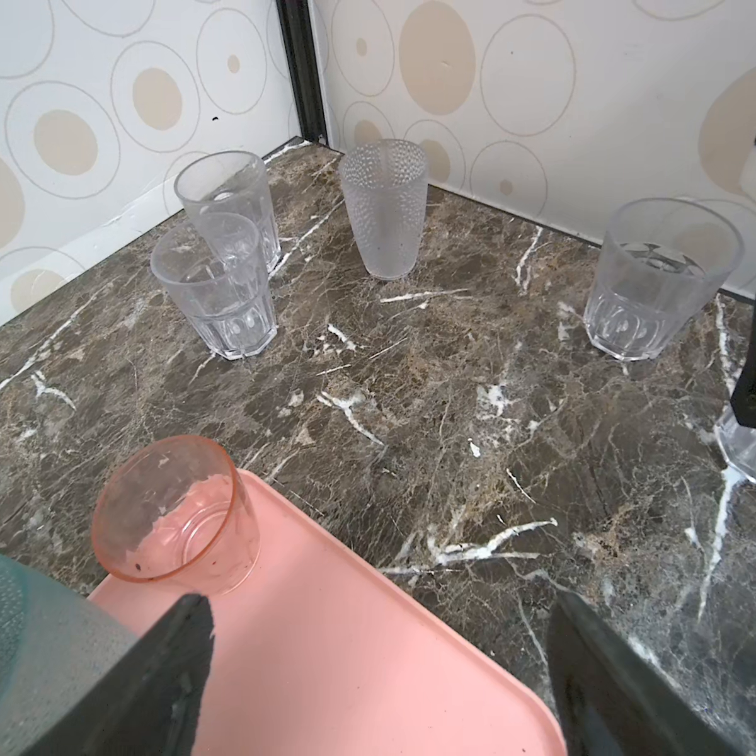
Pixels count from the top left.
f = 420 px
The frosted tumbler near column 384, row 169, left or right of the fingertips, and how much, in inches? About 0.4 in right.
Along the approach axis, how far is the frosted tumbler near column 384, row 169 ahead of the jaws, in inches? Around 14.4 in forward.
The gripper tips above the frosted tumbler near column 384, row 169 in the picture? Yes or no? No.
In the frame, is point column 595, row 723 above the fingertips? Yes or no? No.
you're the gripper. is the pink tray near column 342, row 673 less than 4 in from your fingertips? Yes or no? No.
